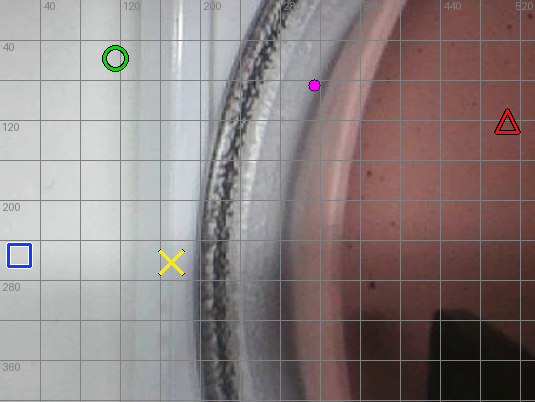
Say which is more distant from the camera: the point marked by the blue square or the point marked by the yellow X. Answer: point marked by the blue square
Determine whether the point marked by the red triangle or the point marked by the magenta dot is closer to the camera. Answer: point marked by the magenta dot
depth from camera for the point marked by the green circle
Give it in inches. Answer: 7.9
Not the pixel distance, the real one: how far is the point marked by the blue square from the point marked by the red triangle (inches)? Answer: 4.9
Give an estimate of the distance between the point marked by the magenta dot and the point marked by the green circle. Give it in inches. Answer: 2.7
